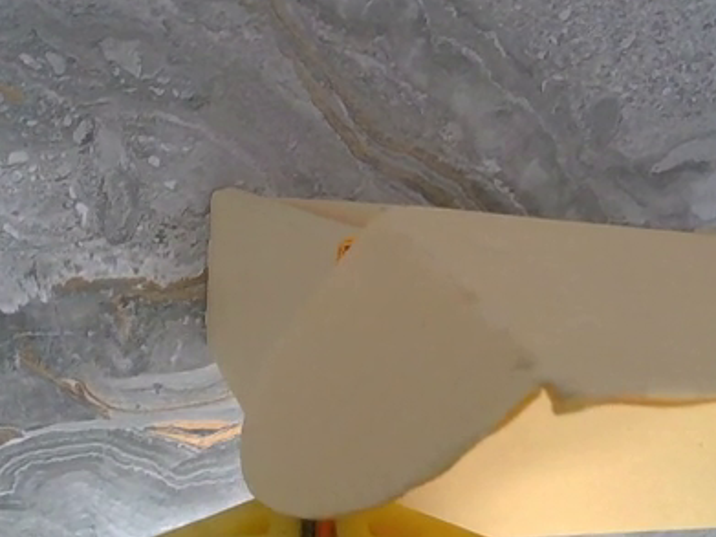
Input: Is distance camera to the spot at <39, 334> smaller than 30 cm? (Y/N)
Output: Y
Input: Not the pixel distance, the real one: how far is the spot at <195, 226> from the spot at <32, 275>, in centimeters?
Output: 4.1 cm
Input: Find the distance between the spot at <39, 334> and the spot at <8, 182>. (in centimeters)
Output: 3.7 cm
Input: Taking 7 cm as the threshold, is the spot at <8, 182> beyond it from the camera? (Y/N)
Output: Y
